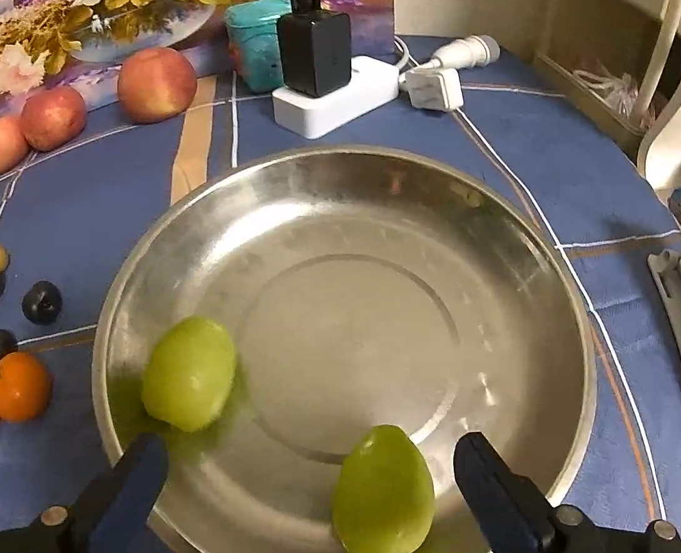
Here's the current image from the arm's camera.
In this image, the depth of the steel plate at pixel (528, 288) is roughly 19 cm.
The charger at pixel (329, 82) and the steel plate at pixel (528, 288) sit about 20 cm from each other.
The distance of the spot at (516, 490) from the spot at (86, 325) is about 22 cm.
